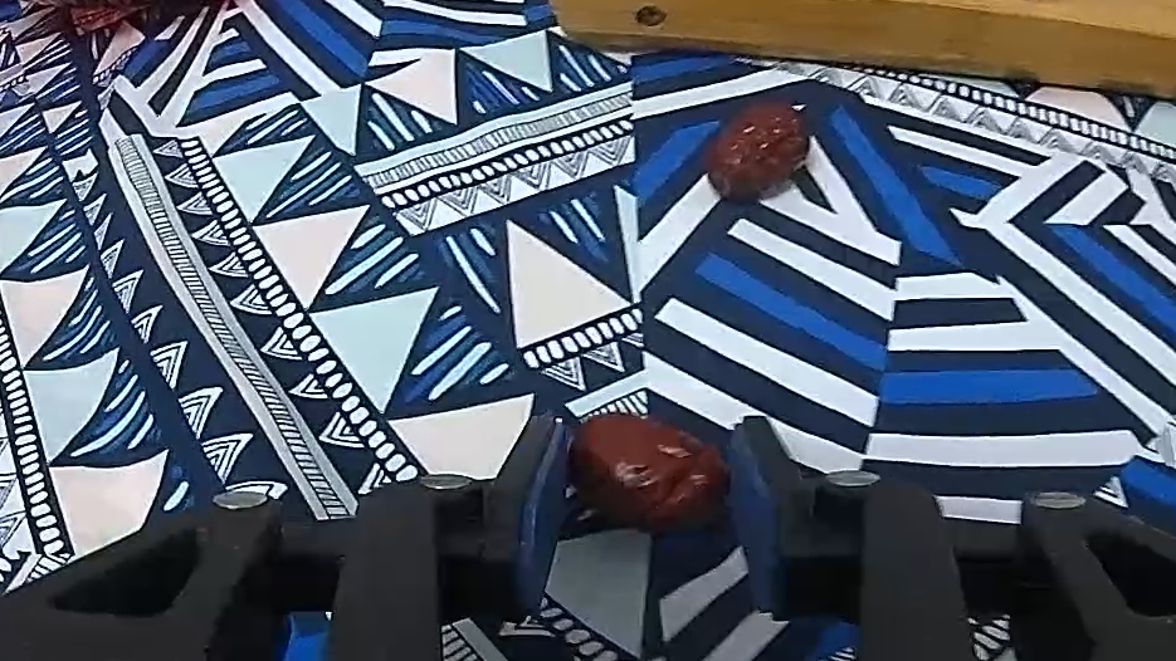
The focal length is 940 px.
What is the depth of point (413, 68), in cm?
27.4
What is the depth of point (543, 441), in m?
0.131
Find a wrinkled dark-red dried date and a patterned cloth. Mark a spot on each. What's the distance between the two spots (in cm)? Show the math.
Wrinkled dark-red dried date: at (759, 148), depth: about 22.8 cm
Patterned cloth: at (305, 239), depth: about 22.6 cm
Difference across the image: about 11.6 cm
Depth difference = 22.8 - 22.6 = 0.2 cm
Straight-line distance = sqrt(difference across the image^2 + depth difference^2) = sqrt(11.6^2 + 0.2^2) = 11.6 cm
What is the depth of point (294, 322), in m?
0.207
